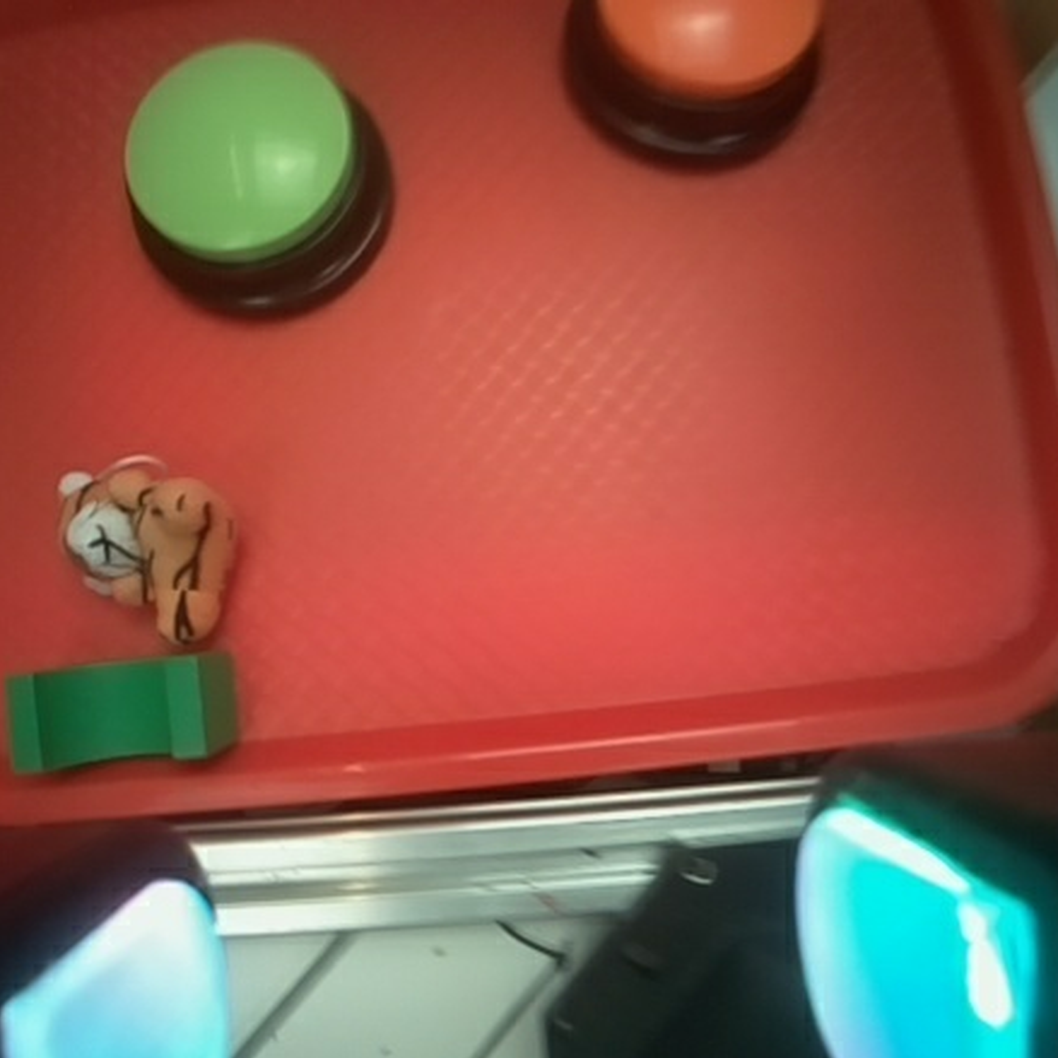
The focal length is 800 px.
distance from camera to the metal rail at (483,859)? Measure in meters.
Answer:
0.250 meters
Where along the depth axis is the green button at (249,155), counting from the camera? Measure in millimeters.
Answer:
238 millimeters
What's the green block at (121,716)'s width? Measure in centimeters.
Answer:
3.0 centimeters
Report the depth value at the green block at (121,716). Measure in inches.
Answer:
9.3 inches
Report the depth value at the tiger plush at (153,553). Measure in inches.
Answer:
9.1 inches
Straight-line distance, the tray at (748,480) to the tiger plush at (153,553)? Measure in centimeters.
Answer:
18.8 centimeters
